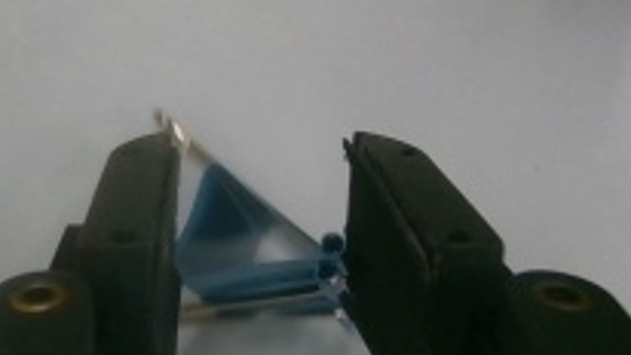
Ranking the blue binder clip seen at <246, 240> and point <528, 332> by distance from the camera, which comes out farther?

It would be the blue binder clip seen at <246, 240>.

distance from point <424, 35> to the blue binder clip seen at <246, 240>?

approx 9.8 centimetres

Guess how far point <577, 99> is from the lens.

Depth: 21.4 centimetres.

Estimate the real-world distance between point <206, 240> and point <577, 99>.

approx 13.1 centimetres

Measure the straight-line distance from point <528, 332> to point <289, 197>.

Roughly 9.8 centimetres in a straight line.

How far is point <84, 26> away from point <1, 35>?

Best guess: 2.2 centimetres.

